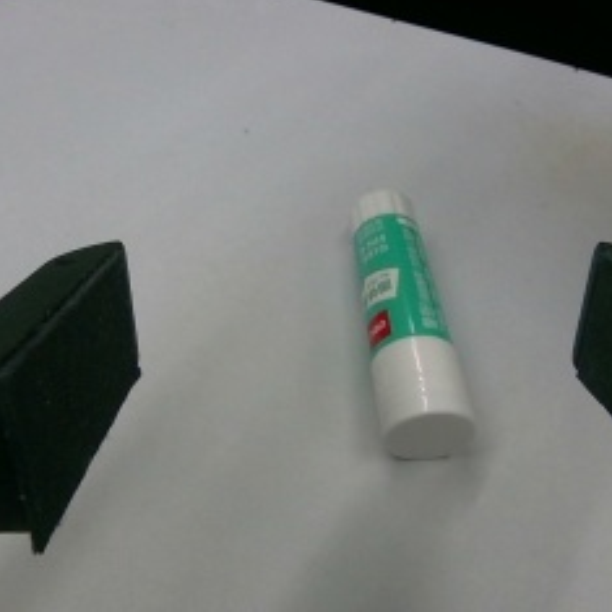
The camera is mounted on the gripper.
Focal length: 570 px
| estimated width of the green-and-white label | 0.022 meters |
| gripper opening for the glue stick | 0.023 meters |
